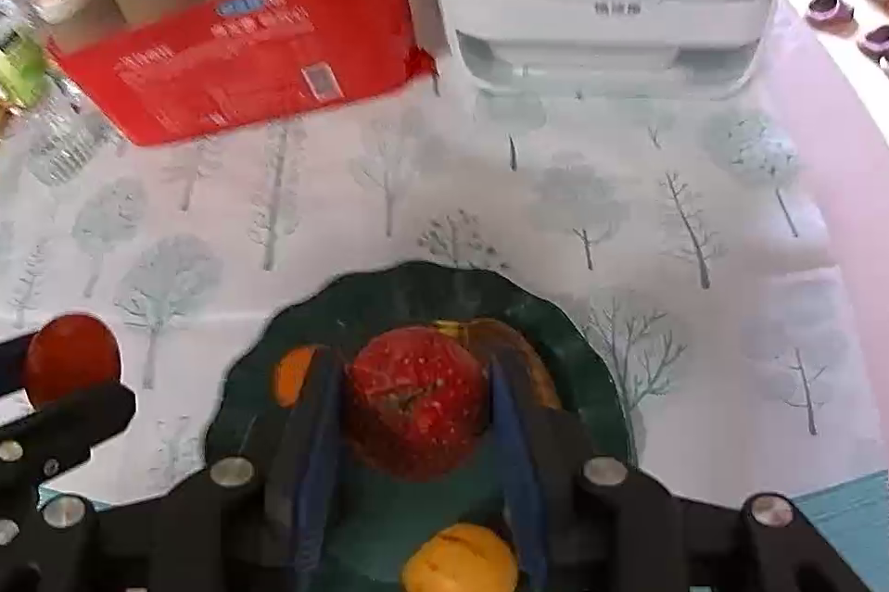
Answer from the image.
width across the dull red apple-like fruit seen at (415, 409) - 1.2in
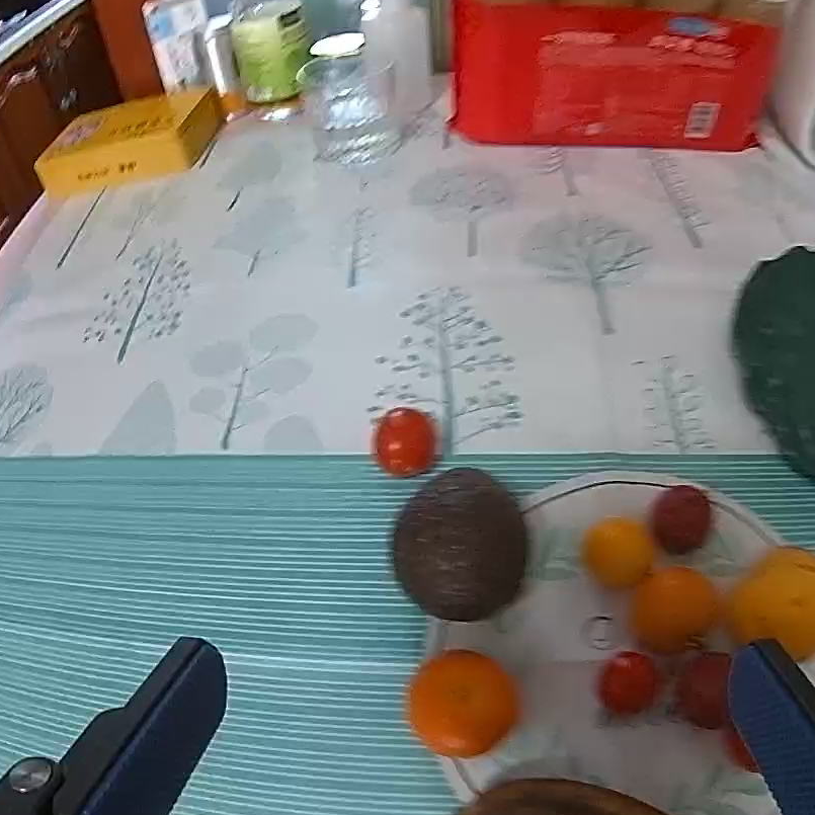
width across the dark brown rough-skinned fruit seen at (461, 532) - 2.2in
